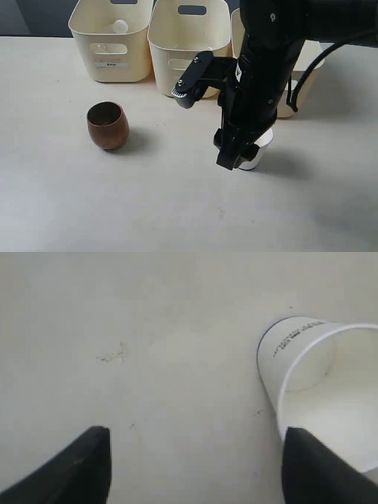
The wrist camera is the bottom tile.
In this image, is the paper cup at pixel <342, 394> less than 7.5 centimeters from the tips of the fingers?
No
